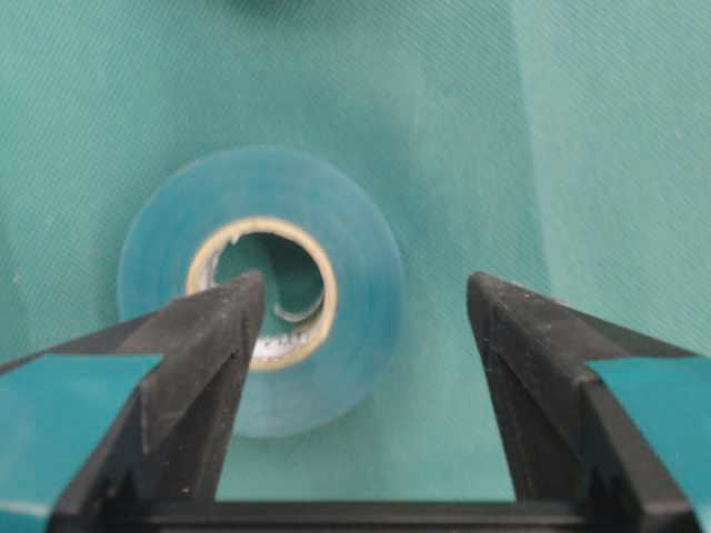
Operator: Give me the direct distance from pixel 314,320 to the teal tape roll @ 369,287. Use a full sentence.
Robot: As the crow flies, pixel 314,320 to the teal tape roll @ 369,287 is 21 millimetres.
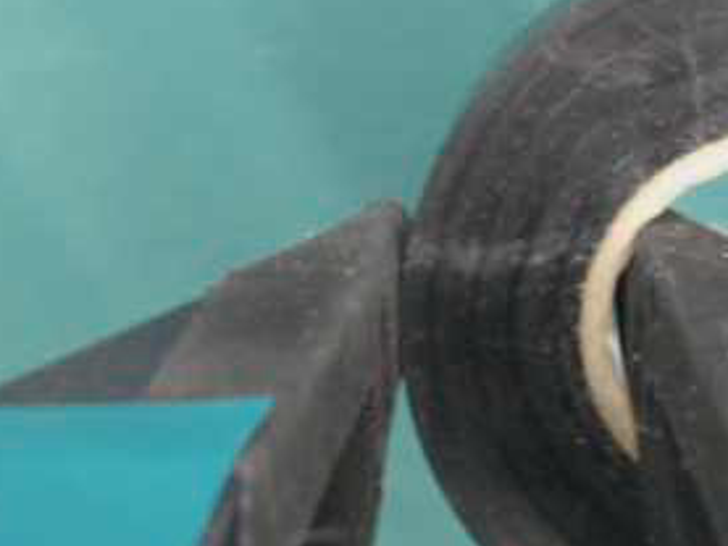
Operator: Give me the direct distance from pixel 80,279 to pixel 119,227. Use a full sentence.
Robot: As the crow flies, pixel 80,279 to pixel 119,227 is 9 millimetres.
